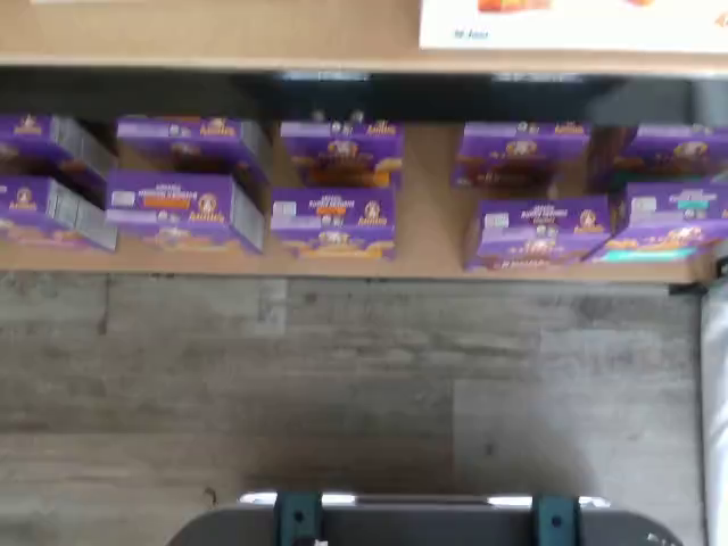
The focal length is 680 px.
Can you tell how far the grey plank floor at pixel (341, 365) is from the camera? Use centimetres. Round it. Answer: Estimated at 100 cm.
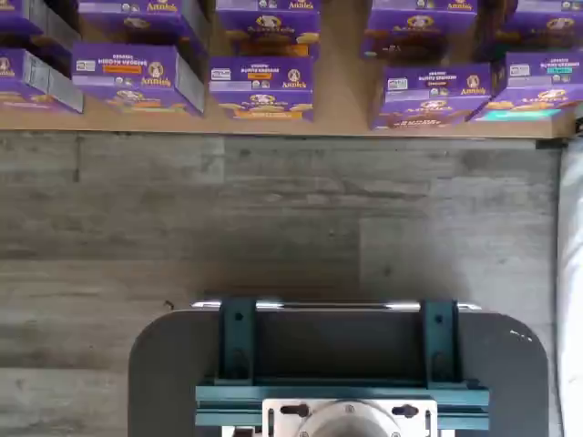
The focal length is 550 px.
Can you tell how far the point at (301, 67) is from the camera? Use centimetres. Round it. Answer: Estimated at 72 cm.
